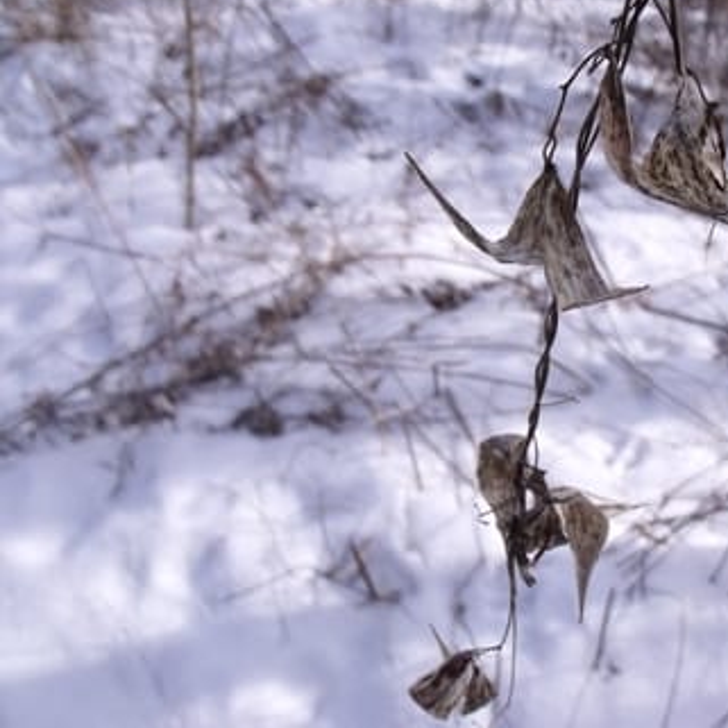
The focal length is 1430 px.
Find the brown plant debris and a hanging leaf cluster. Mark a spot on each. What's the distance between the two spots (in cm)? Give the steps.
Brown plant debris: pixel (540, 241), depth: about 40.0 cm
Hanging leaf cluster: pixel (538, 513), depth: about 46.4 cm
Gap in the image plane: about 8.4 cm
Depth gap = 46.4 - 40.0 = 6.4 cm
Distance = sqrt(gap in the image plane^2 + depth gap^2) = sqrt(8.4^2 + 6.4^2) = 10.6 cm
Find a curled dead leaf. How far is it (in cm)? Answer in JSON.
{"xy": [692, 155], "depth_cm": 39.7}
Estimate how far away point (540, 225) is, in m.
0.400
